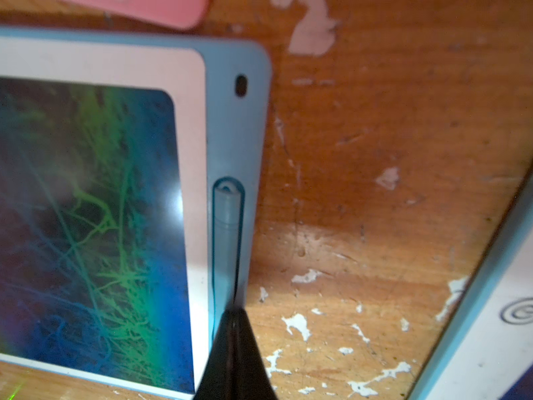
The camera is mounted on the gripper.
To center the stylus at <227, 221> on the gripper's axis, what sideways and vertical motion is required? Left 0.4 centimeters; up 4.6 centimeters
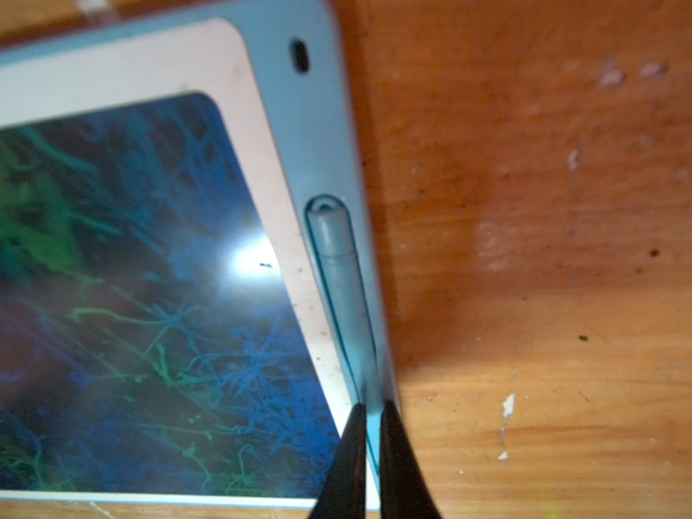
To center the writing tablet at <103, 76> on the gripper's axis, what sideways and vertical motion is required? Left 5.2 centimeters; up 9.2 centimeters
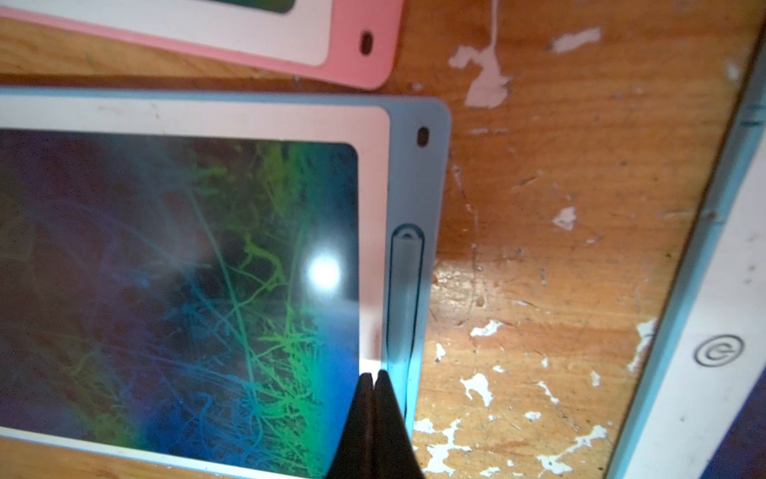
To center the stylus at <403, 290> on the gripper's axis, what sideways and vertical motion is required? Right 0.9 centimeters; up 3.2 centimeters
